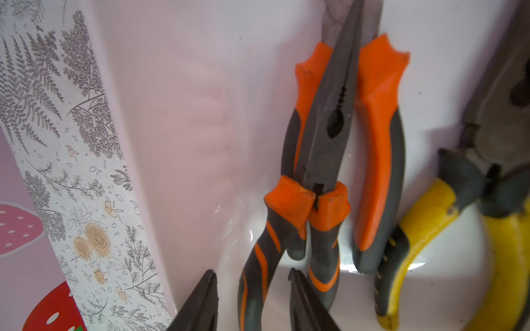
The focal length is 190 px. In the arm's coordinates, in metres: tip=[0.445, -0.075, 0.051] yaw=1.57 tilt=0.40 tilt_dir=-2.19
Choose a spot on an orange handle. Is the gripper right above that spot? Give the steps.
Orange handle: pixel (252, 272)
Spot straight below the gripper: (258, 276)
Error right in the image ~ -0.001 m
Error up in the image ~ 0.008 m
Image right, in the arm's axes = (cos(yaw), sin(yaw)) = (cos(1.57), sin(1.57)) = (0.001, 1.000)
Image up, in the arm's axes = (-sin(yaw), cos(yaw)) = (-1.000, 0.001)
Move = error right * image right + error up * image up = -0.001 * (0.001, 1.000) + 0.008 * (-1.000, 0.001) = (-0.008, -0.001) m
Goal = tip + move = (0.445, -0.075) + (-0.008, -0.001) = (0.437, -0.076) m
Length of the move = sqrt((-0.008)**2 + (-0.001)**2) = 0.008 m
Lined up (within 0.02 m)? 0.008 < 0.02, so yes
